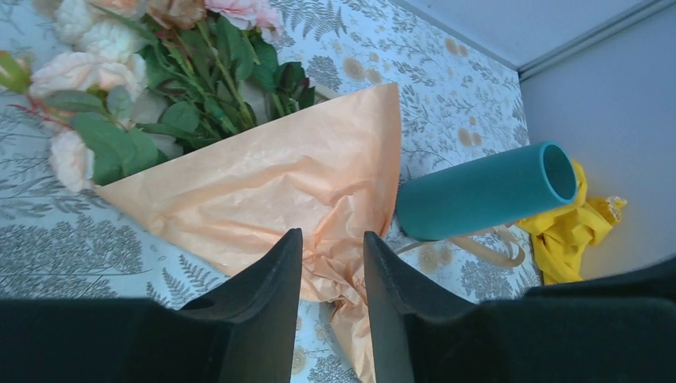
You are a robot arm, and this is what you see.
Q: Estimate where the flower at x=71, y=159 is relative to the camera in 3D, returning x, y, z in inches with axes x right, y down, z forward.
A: [-8.5, -1.1, 10.7]
